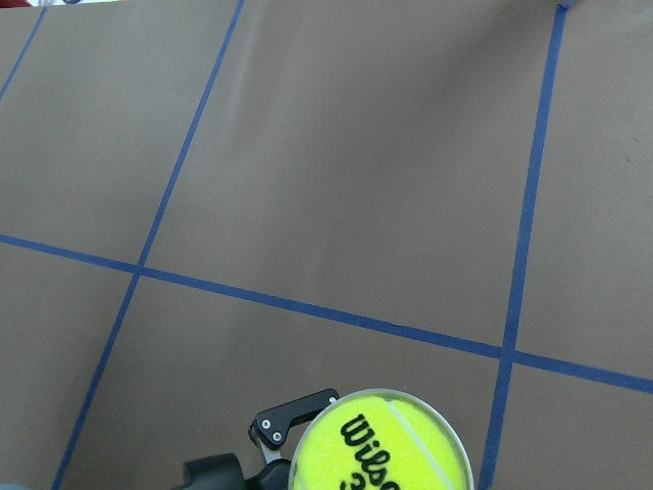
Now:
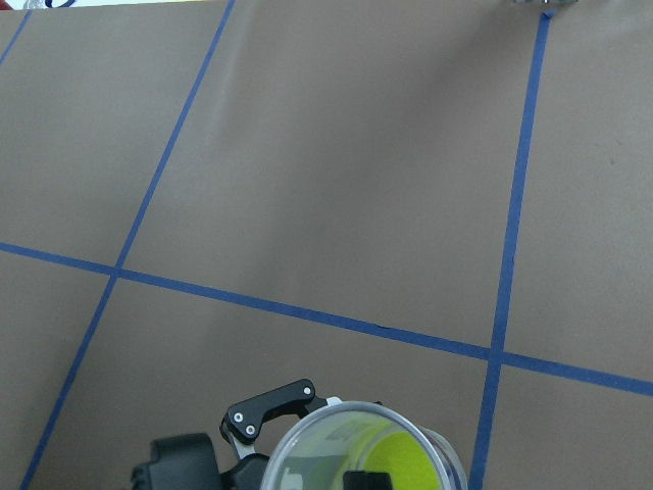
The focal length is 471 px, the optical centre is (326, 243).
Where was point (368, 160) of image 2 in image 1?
[382, 159]
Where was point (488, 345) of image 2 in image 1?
[500, 344]
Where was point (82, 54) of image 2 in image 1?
[98, 52]
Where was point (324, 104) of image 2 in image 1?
[338, 101]
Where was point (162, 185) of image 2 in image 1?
[180, 184]
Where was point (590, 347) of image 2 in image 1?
[601, 347]
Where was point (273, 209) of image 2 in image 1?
[289, 208]
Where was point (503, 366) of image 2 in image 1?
[514, 365]
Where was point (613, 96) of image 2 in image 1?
[630, 91]
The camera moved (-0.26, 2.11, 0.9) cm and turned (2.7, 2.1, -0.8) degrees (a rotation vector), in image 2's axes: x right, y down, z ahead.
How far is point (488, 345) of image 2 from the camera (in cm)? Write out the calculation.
Same point in image 1: (500, 344)
Lens distortion: small
With the camera's turn undone = (500, 344) rotated by (-2.7, -2.1, 0.8) degrees = (481, 368)
Parallax in y = 368 - 345 = 23 px
Pixels from centre = 368 - 243 = 125 px
Depth = (focal length * move down - pixels from centre * move ahead) / parallax = (471 * 2.11 - 125 * 0.9) / 23 = (993.81 - 112.5) / 23 = 881.31 / 23 = 38.3 cm
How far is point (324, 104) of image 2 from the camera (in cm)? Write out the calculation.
Same point in image 1: (338, 101)
Lens distortion: small
With the camera's turn undone = (338, 101) rotated by (-2.7, -2.1, 0.8) degrees = (322, 125)
Parallax in y = 125 - 104 = 21 px
Pixels from centre = 125 - 243 = -118 px
Depth = (focal length * move down - pixels from centre * move ahead) / parallax = (471 * 2.11 - (-118) * 0.9) / 21 = (993.81 - (-106.2)) / 21 = 1100.01 / 21 = 52.4 cm
